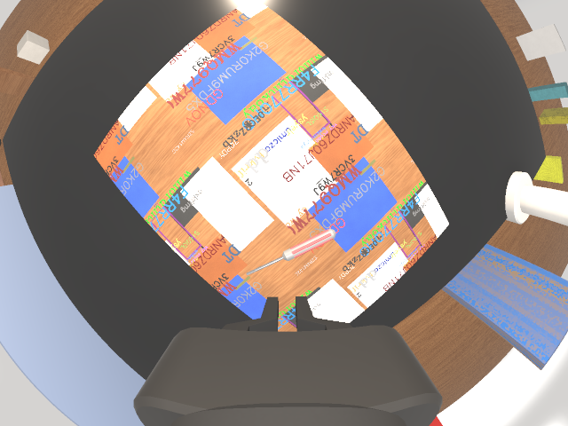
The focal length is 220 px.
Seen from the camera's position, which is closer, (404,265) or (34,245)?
(404,265)

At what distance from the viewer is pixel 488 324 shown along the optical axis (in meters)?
0.764

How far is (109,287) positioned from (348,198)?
12.40 inches

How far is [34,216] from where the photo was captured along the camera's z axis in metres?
0.192

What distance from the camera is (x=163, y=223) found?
0.688ft

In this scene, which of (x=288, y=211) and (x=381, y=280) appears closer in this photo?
(x=288, y=211)

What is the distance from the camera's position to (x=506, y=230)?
4.431 feet

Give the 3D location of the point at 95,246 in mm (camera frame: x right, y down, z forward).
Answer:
(-236, 42, 210)

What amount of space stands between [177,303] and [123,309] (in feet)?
0.300

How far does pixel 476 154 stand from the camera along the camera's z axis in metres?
0.223

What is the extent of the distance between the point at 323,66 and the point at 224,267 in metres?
0.231

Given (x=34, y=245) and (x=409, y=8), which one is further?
(x=34, y=245)

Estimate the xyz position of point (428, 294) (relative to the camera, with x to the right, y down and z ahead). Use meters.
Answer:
(0.203, 0.114, 0.256)

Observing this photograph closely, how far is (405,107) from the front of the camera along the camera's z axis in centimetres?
20.6

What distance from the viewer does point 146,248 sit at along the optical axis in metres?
0.216

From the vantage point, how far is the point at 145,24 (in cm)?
16.3

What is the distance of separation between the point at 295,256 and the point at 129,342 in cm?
28.7
